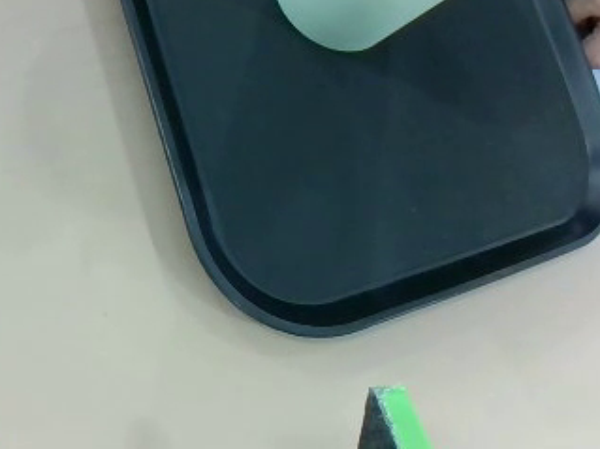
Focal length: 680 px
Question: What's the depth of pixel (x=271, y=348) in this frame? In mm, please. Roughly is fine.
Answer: 293

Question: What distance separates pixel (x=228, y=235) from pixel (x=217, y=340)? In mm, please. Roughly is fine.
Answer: 45

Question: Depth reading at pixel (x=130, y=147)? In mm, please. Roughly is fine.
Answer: 285

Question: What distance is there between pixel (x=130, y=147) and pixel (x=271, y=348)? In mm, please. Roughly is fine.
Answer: 107

